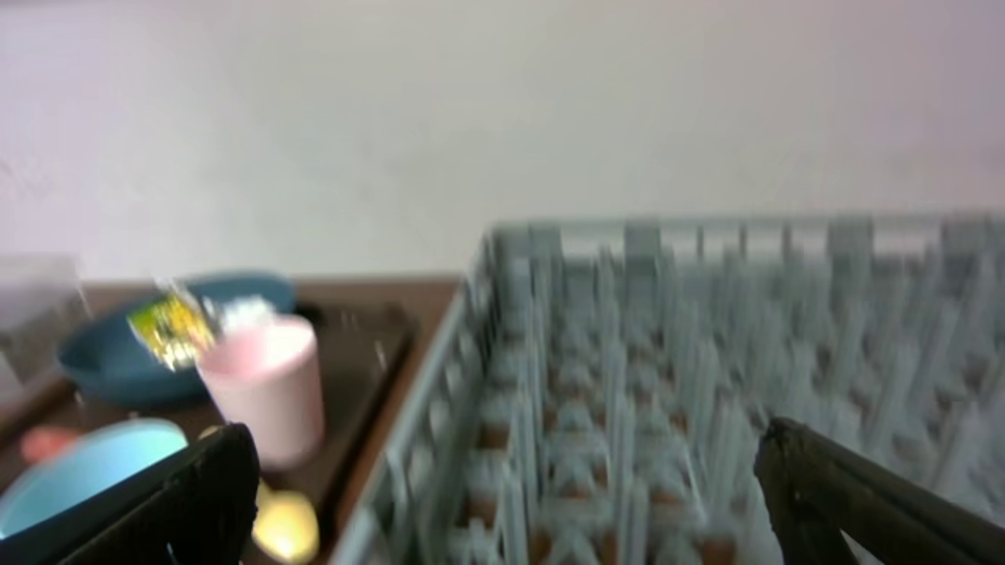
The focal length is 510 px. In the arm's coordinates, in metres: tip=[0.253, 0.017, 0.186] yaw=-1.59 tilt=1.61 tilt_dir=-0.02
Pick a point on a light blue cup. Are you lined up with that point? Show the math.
Light blue cup: at (127, 446)
Spot straight below the gripper: below the picture
Offset right in the picture ≈ -0.217 m
Offset up in the picture ≈ 0.147 m
Picture right, in the arm's axes = (cos(yaw), sin(yaw)) = (cos(-1.59), sin(-1.59)) = (-0.019, -1.000)
Picture up, in the arm's axes = (-sin(yaw), cos(yaw)) = (1.000, -0.019)
Move = offset right · picture right + offset up · picture up = -0.217 · (-0.019, -1.000) + 0.147 · (1.000, -0.019) = (0.151, 0.214) m
Goal = tip + move = (0.253, 0.017) + (0.151, 0.214) = (0.404, 0.231) m
Length of the move = √(0.151² + 0.214²) = 0.262 m
Lined up (within 0.02 m)? 0.262 ≥ 0.02, so no
